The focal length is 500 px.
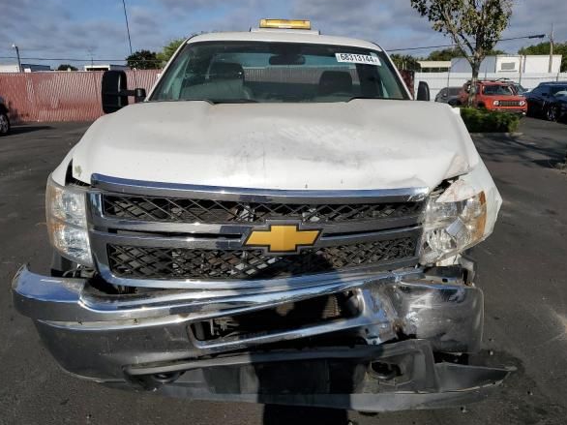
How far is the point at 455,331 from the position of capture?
2146 mm

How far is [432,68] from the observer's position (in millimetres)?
60864

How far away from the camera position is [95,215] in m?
2.08

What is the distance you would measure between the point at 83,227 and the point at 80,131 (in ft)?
59.2

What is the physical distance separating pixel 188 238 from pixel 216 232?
123 millimetres

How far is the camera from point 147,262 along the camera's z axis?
6.89 ft

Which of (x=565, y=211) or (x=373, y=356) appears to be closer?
(x=373, y=356)

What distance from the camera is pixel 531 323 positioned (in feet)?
12.0

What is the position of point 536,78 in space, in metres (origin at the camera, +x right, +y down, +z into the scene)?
(18.64, -9.83, 36.98)

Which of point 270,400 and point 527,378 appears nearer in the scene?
point 270,400

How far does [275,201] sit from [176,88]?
2046 millimetres

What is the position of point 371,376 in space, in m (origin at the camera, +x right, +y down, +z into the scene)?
(0.38, 0.70, 2.15)

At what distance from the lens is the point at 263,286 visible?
2039 millimetres

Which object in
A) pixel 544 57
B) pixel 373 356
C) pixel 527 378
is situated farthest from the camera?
pixel 544 57

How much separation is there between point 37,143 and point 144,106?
13384mm

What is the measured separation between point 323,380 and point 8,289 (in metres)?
3.21

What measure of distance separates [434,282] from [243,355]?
2.84 ft

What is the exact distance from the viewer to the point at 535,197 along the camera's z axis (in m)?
7.52

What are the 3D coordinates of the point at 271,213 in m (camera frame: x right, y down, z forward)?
(-0.05, 0.00, 2.04)

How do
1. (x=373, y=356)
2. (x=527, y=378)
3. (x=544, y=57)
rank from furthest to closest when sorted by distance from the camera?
(x=544, y=57), (x=527, y=378), (x=373, y=356)

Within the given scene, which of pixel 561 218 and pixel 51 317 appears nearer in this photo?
pixel 51 317

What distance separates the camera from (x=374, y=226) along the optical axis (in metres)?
2.12

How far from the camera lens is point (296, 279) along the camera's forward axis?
2.07 m
